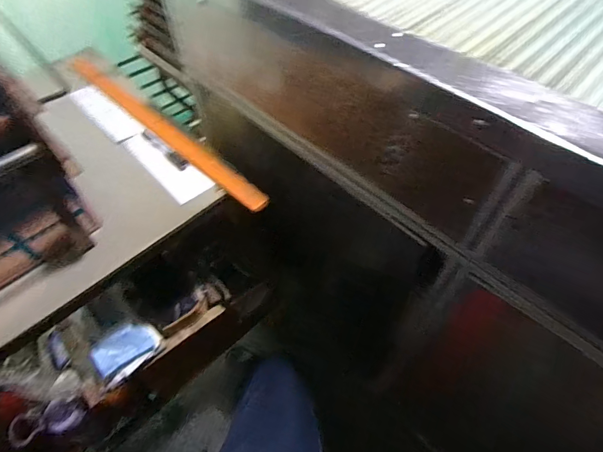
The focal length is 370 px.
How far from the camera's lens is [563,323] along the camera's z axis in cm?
39.3

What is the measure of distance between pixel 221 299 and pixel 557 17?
25.69 inches

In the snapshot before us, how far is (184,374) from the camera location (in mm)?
875

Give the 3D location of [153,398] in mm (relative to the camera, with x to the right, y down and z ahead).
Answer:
(-344, 400, 853)

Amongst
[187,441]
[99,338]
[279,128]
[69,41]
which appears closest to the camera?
[279,128]

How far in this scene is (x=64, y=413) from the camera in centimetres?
69.1

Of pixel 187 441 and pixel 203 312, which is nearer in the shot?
pixel 203 312

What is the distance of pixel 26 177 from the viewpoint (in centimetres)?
42.4

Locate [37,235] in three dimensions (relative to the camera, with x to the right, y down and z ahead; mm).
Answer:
(-348, 13, 484)

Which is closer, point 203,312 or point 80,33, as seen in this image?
point 203,312

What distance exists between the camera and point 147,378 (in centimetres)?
83.5

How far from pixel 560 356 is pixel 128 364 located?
827mm

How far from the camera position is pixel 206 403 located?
1084 millimetres

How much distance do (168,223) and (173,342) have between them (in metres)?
0.26

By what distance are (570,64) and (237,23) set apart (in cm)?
38.8

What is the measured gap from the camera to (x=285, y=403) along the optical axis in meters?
0.67

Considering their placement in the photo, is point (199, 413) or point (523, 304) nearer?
point (523, 304)

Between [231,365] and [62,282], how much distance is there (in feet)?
2.39

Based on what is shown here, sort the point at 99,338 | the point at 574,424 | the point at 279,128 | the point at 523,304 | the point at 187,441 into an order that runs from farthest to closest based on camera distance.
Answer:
the point at 187,441 → the point at 574,424 → the point at 99,338 → the point at 279,128 → the point at 523,304

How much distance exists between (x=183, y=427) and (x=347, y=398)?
1.570ft

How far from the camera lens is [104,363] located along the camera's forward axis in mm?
598

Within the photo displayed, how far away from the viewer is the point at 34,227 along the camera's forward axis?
475mm

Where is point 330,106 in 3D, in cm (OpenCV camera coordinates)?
(3.5, -14.4, 44.2)
